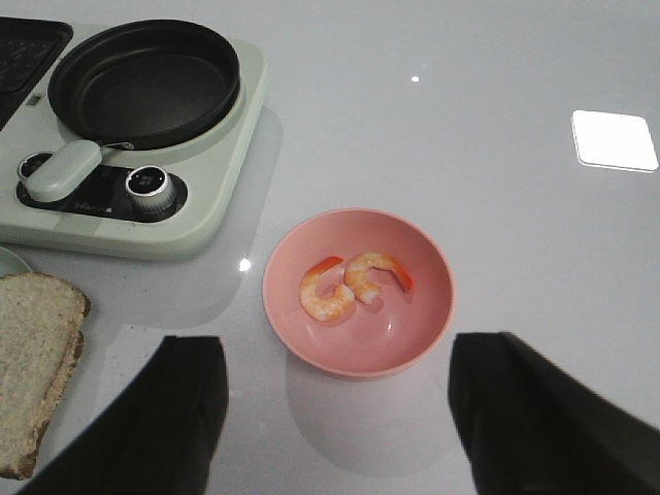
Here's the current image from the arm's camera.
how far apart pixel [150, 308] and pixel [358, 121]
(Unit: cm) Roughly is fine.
28cm
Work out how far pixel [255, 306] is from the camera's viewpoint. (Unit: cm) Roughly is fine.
41cm
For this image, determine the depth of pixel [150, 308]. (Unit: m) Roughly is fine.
0.41m
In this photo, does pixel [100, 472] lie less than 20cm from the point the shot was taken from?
Yes
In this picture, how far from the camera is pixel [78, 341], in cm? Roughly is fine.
36cm
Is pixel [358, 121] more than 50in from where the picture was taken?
No
